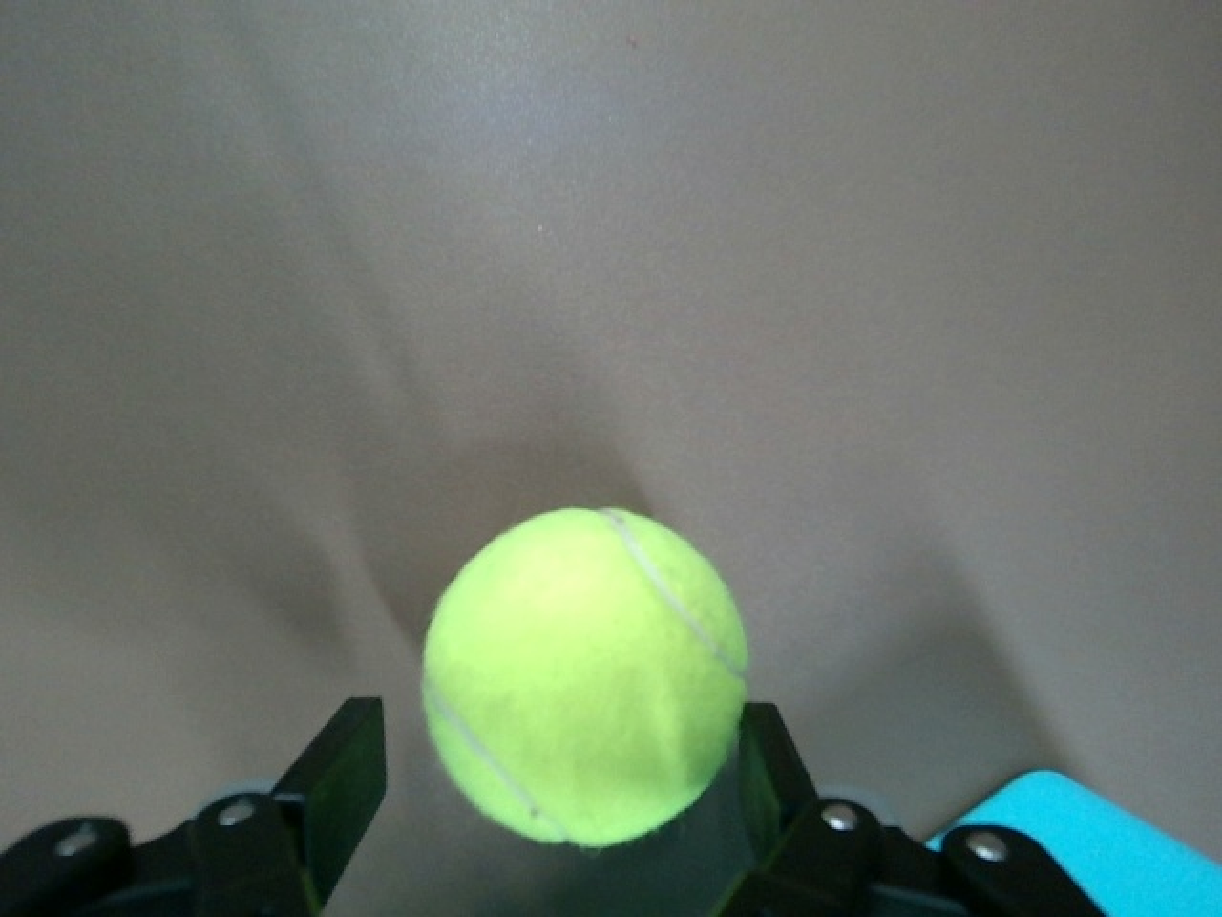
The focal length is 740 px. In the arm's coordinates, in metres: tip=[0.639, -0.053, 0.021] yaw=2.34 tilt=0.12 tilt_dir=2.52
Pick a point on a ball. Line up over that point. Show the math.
Ball: at (583, 700)
Where the gripper would land: (567, 730)
Offset right in the image ≈ 0.001 m
Offset up in the image ≈ 0.023 m
Image right, in the arm's axes = (cos(yaw), sin(yaw)) = (cos(2.34), sin(2.34)) = (-0.696, 0.718)
Image up, in the arm's axes = (-sin(yaw), cos(yaw)) = (-0.718, -0.696)
Move = offset right × image right + offset up × image up = 0.001 × (-0.696, 0.718) + 0.023 × (-0.718, -0.696) = (-0.017, -0.015) m
New position = tip + move = (0.639, -0.053) + (-0.017, -0.015) = (0.622, -0.068) m
Distance to move = √((-0.017)² + (-0.015)²) = 0.023 m
Already lined up (within 0.02 m)? 0.023 ≥ 0.02, so no
